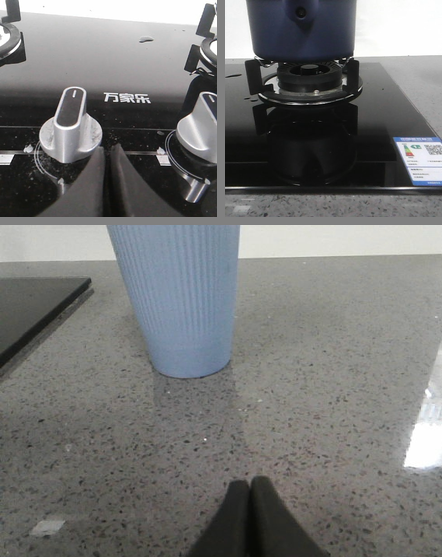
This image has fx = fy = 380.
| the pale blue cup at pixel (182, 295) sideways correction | Left: 3.7 centimetres. |
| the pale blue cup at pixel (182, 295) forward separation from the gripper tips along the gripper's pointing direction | 11.9 centimetres. |
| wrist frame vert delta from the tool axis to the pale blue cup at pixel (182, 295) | Up: 5.3 centimetres. |
